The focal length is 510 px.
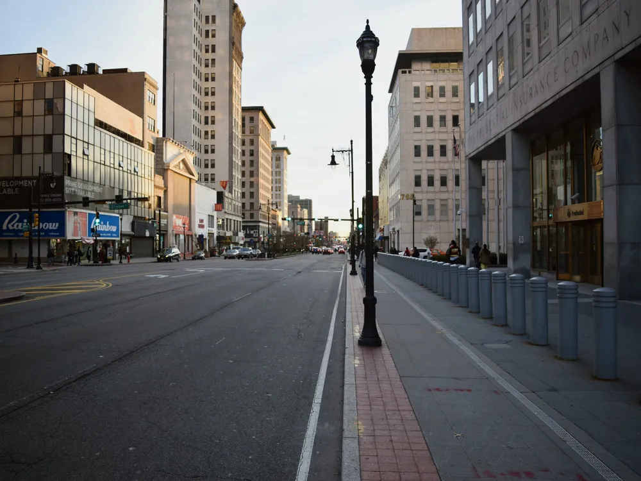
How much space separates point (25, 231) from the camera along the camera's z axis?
50.3m

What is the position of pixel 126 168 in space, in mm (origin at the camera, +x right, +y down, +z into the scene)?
(-25261, -9395, 66438)

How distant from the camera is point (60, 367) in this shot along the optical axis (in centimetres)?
735

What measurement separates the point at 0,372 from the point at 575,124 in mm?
22885

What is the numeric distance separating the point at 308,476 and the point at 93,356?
533cm

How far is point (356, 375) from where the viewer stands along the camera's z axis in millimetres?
6871

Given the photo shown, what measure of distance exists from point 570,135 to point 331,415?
70.9 ft

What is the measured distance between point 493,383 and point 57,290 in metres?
17.9

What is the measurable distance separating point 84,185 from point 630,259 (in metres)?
54.0

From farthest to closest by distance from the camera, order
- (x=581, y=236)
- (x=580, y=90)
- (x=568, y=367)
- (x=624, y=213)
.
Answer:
(x=581, y=236) > (x=580, y=90) > (x=624, y=213) > (x=568, y=367)

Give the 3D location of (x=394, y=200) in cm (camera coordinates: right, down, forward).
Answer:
(1131, -612, 7788)

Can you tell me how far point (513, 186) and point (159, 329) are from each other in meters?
19.0

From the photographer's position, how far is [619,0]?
47.5 ft

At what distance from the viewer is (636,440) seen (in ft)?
15.0

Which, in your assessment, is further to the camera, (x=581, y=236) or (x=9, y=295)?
(x=581, y=236)

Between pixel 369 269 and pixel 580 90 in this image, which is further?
pixel 580 90

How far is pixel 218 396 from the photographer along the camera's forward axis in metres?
6.08

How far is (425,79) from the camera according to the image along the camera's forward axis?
69750 millimetres

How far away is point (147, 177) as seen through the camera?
7344cm

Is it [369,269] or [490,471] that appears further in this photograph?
[369,269]

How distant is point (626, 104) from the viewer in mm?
14938

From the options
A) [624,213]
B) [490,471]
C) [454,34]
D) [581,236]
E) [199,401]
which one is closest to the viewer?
[490,471]

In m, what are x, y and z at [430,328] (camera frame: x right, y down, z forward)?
(2.34, 1.86, 10.84)
